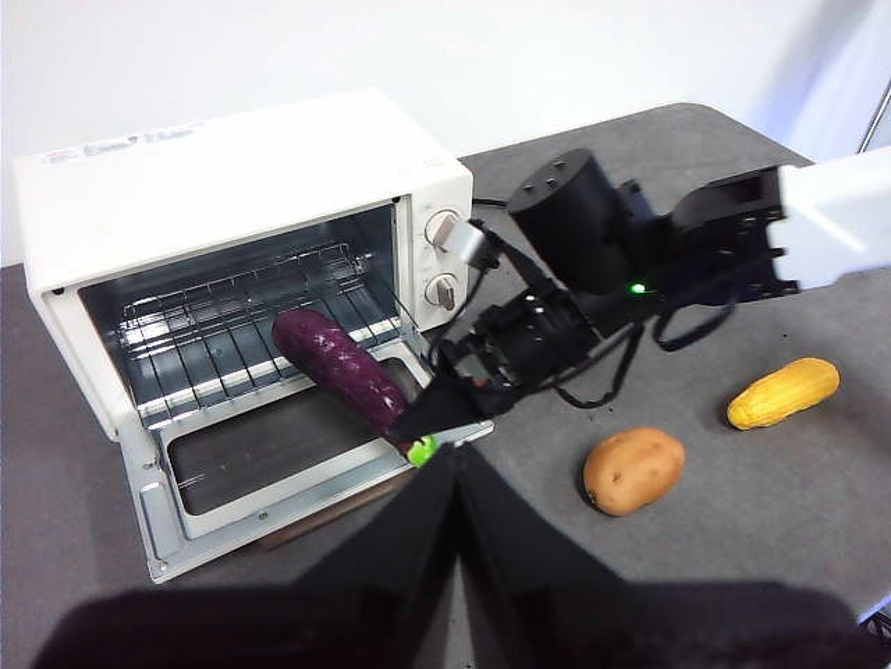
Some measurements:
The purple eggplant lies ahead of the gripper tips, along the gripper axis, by 0.388 m.
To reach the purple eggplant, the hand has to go left.
